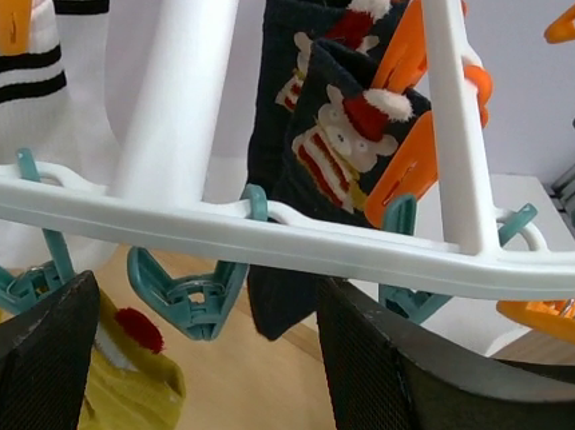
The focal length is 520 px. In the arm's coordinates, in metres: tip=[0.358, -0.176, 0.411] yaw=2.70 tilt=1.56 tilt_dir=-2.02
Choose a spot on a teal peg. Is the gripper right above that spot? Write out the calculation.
Teal peg: pixel (187, 298)
Spot straight below the gripper: (205, 282)
Gap right in the picture ≈ -0.003 m
Gap up in the picture ≈ 0.002 m
Picture right, in the arm's axes = (cos(yaw), sin(yaw)) = (cos(2.70), sin(2.70)) = (-0.904, 0.427)
Picture up, in the arm's axes = (-sin(yaw), cos(yaw)) = (-0.427, -0.904)
Move = gap right × picture right + gap up × picture up = -0.003 × (-0.904, 0.427) + 0.002 × (-0.427, -0.904) = (0.002, -0.003) m
Target = tip + move = (0.358, -0.176) + (0.002, -0.003) = (0.360, -0.179) m
Distance to move = √(0.002² + (-0.003)²) = 0.004 m
Lined up (within 0.02 m)? 0.004 < 0.02, so yes
